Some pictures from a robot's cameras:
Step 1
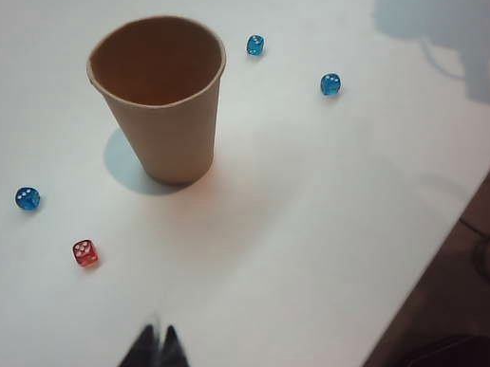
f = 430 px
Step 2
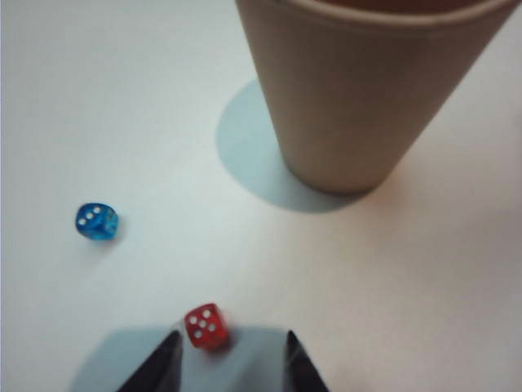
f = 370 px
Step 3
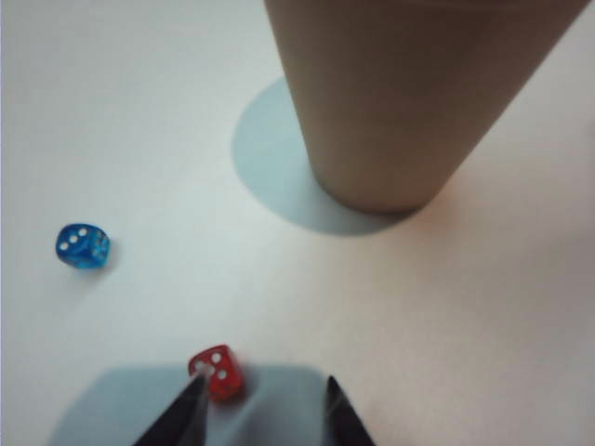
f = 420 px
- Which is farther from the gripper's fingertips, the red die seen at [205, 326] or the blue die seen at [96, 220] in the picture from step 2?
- The blue die.
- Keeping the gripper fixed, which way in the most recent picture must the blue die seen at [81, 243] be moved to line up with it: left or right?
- Right.
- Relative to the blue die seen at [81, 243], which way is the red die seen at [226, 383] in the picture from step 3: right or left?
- Right.
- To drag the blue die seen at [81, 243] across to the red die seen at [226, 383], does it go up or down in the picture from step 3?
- Down.
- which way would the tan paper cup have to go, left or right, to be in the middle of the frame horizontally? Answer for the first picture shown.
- Right.
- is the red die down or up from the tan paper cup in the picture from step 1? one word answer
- Down.
